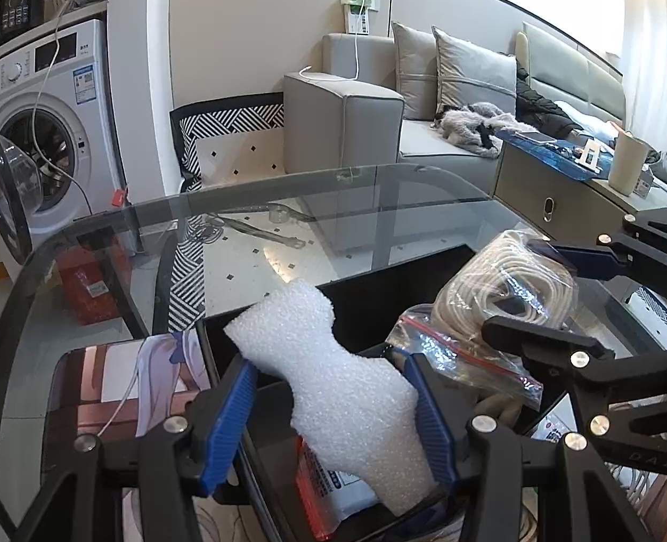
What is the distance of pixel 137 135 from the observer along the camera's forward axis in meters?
0.817

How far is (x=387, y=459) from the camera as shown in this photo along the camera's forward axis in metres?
0.093

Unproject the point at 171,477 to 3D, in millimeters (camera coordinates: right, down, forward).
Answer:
(-36, 45, 55)

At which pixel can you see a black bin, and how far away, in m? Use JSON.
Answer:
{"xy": [274, 518], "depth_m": 0.084}

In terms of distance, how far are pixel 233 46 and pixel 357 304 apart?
148.4cm

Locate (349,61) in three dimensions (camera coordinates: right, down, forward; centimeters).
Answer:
(7.2, -94.4, 125.3)

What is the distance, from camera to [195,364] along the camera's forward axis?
21.2 centimetres

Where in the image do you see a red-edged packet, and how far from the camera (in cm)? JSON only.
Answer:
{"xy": [334, 497], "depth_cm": 12.5}

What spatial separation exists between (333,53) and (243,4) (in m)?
0.481

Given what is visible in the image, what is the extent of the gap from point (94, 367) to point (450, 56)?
4.875 feet

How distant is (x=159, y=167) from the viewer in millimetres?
910

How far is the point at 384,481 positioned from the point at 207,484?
5.7 centimetres

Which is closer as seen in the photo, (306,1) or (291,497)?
(291,497)

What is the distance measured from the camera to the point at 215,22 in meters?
1.059

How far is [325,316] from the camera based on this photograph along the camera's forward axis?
12.1 cm

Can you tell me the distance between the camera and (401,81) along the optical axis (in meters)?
1.266

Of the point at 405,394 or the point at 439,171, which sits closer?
the point at 405,394

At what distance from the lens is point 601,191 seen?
519 mm

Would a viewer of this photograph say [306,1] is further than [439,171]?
Yes
